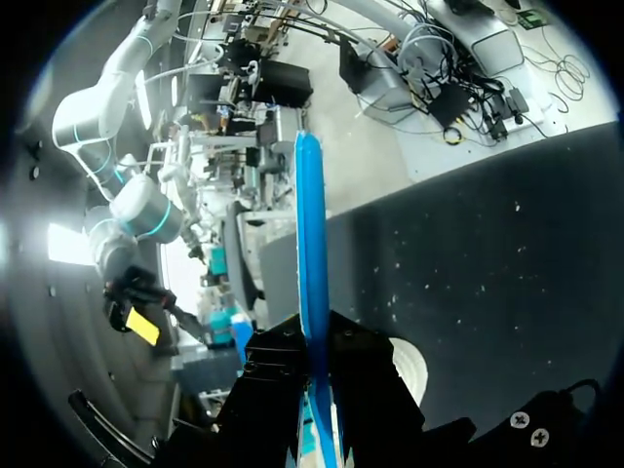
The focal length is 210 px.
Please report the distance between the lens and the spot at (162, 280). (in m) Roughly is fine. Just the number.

4.09

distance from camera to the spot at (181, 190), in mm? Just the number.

1108

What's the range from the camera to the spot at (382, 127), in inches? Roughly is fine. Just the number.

40

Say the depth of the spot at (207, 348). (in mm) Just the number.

1577

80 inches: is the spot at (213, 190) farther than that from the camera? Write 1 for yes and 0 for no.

1

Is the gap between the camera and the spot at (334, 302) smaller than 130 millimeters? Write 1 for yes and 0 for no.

0

